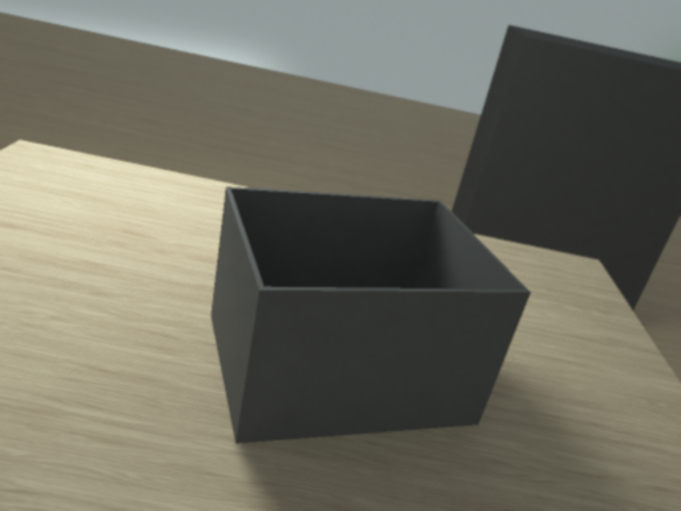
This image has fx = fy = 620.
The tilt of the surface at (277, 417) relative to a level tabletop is 90 degrees.
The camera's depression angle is 27 degrees.
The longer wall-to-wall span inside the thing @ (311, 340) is 262mm.
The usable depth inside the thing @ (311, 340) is 171mm.
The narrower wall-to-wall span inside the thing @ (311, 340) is 205mm.
